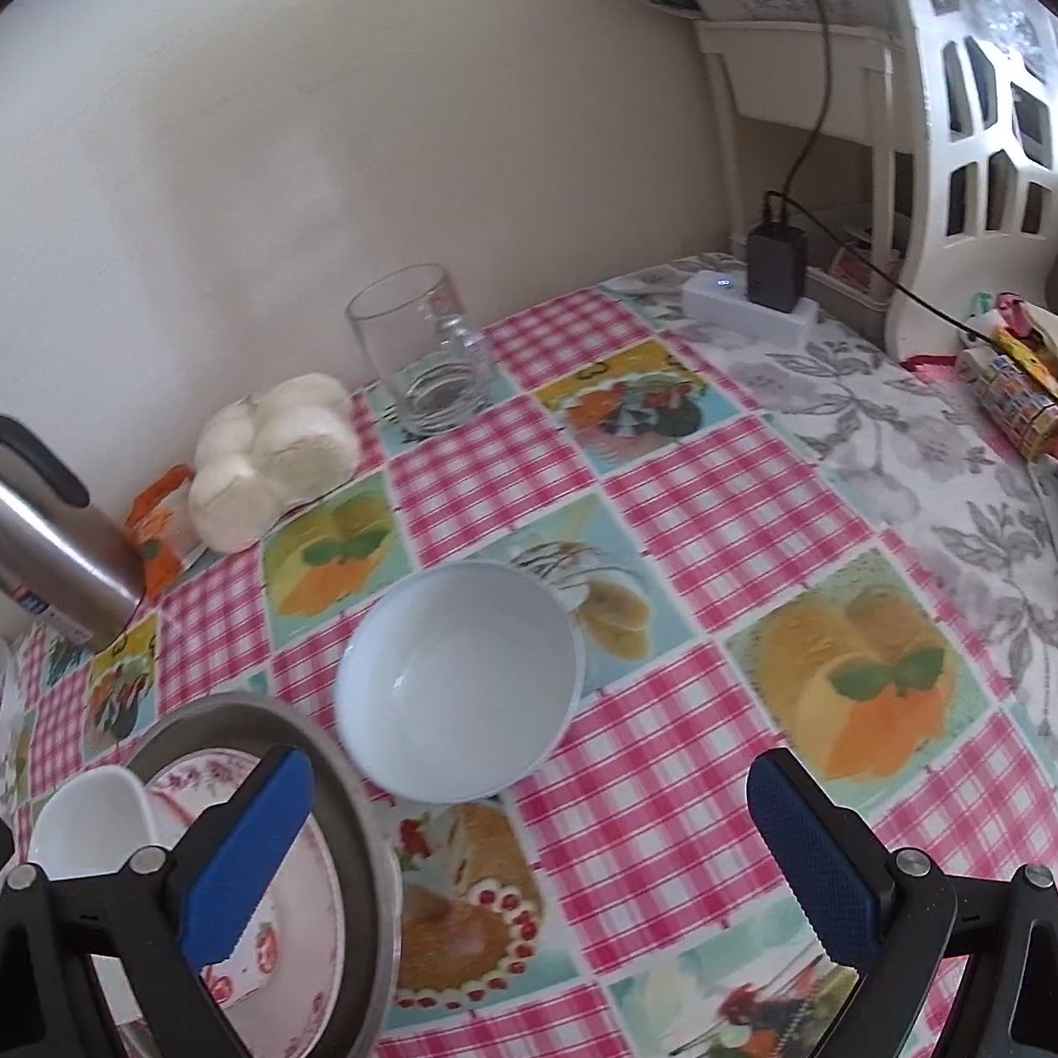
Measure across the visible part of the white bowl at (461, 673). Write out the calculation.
Real size ~ 11.3 cm
Opposite edges: (398, 795), (518, 568)
Apparent size = sqrt((518 - 398)**2 + (795 - 568)**2) = 257 px
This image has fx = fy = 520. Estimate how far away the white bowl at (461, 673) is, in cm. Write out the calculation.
Distance from the camera = focal length * real size / apparent size = 520 * 11.3 / 257 = 22.9 cm
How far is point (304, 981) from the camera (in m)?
0.176
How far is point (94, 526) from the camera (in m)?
0.359
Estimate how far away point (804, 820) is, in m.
0.079
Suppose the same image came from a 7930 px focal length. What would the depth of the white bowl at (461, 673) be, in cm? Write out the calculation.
Distance from the camera = focal length * real size / apparent size = 7930 * 11.3 / 257 = 348.7 cm
